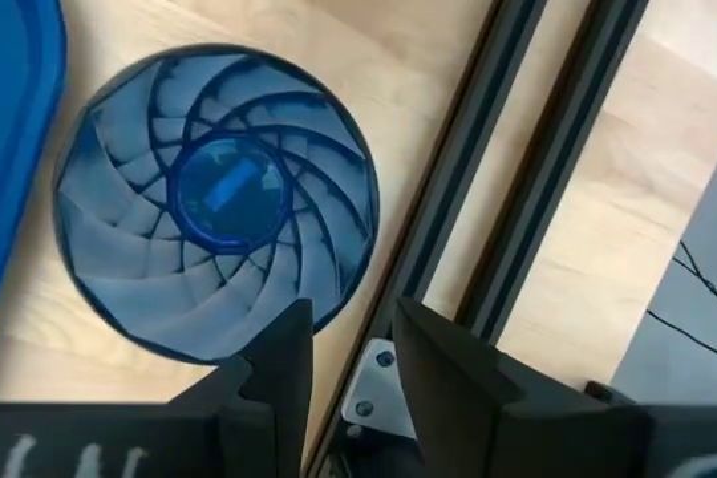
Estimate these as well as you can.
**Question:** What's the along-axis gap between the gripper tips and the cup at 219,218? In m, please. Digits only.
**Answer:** 0.020

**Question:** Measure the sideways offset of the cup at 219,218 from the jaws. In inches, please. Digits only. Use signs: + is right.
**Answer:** -1.4

